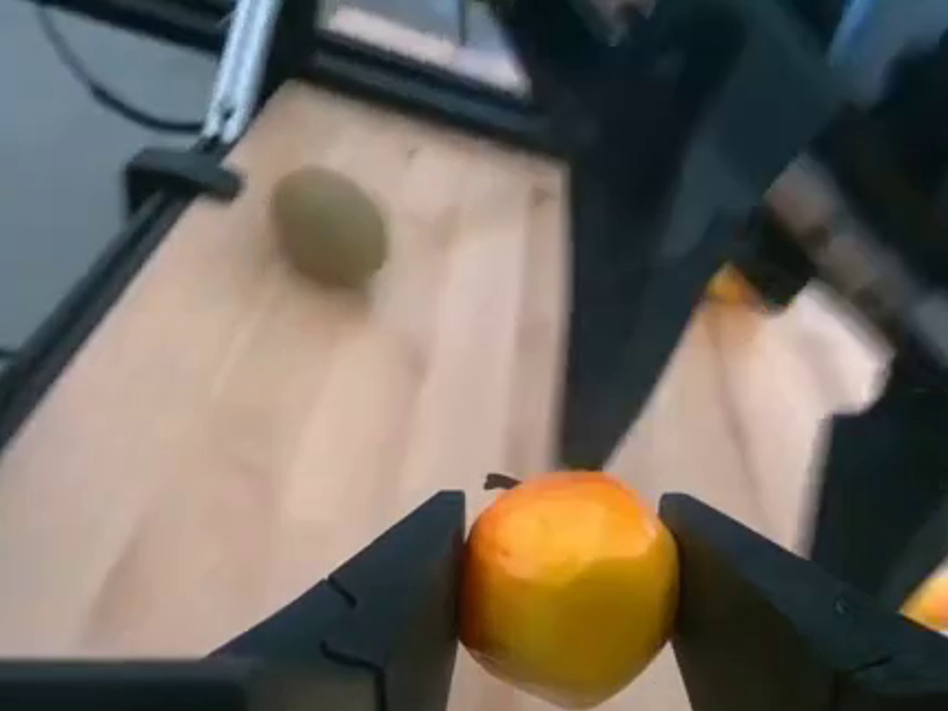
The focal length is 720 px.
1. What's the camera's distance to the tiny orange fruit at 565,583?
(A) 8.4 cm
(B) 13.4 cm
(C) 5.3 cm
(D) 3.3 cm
A
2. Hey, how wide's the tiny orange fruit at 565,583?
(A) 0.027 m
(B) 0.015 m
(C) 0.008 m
A
